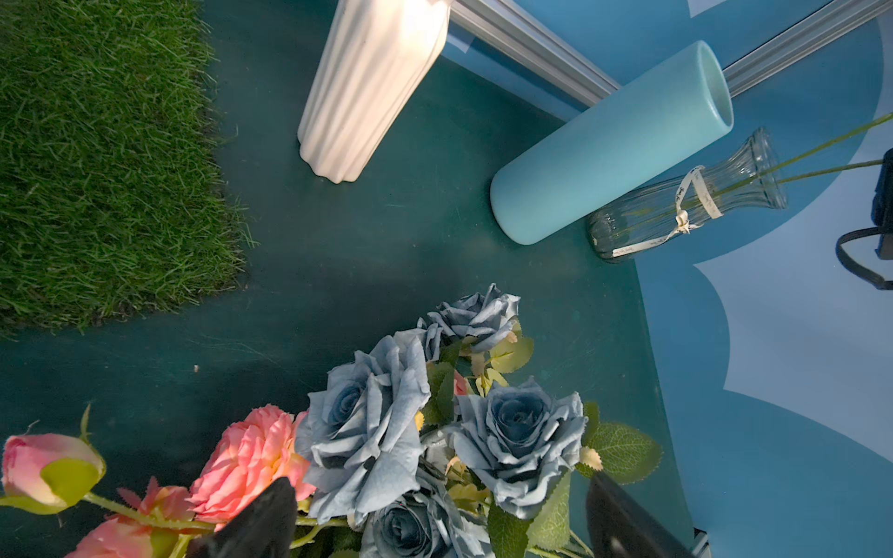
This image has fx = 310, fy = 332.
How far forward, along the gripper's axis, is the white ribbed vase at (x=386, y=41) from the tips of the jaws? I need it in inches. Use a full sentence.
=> Looking down the gripper's axis, the fingertips are behind the white ribbed vase at (x=386, y=41) by 5.1 inches.
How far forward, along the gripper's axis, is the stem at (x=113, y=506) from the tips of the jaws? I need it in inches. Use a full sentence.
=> Looking down the gripper's axis, the fingertips are behind the stem at (x=113, y=506) by 1.2 inches.
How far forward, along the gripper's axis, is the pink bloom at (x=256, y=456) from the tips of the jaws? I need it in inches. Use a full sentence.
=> Looking down the gripper's axis, the fingertips are behind the pink bloom at (x=256, y=456) by 1.9 inches.
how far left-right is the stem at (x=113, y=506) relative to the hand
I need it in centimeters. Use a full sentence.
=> The lateral shift required before the jaws line up with the stem at (x=113, y=506) is 15.7 centimeters to the left.
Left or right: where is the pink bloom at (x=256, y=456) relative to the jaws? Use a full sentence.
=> In the photo, the pink bloom at (x=256, y=456) is found to the left of the gripper.
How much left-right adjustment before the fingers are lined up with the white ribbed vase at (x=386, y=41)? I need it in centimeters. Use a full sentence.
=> The arm's lateral step to align the jaws with the white ribbed vase at (x=386, y=41) is 2.7 centimeters to the left.
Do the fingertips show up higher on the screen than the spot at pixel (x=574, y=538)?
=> Yes.
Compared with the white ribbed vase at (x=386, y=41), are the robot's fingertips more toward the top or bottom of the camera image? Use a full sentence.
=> The robot's fingertips are nearer the bottom of the camera image than the white ribbed vase at (x=386, y=41).
